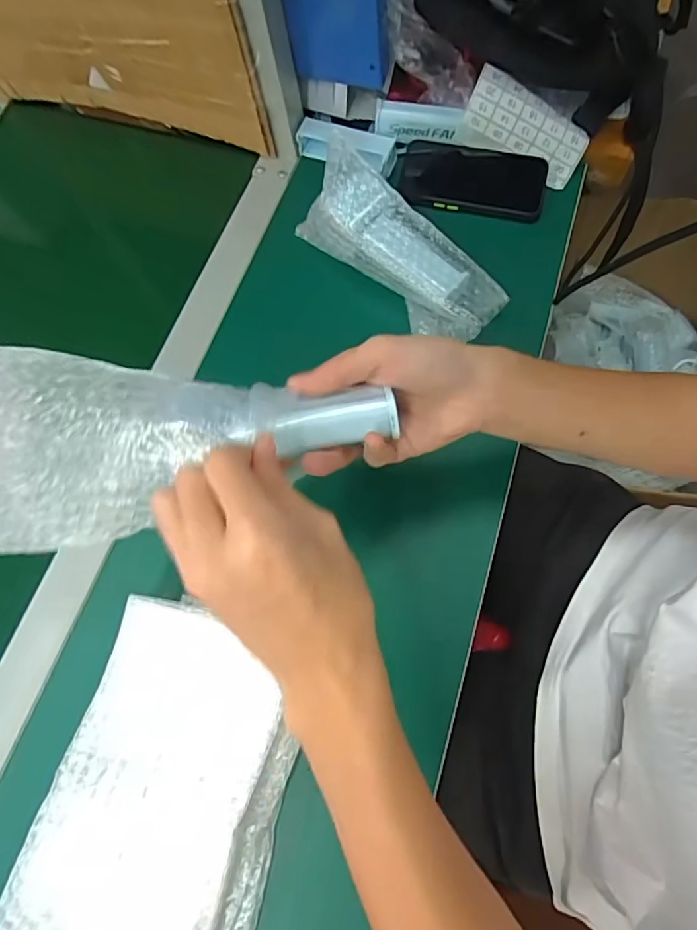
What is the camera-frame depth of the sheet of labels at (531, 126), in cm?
54.1
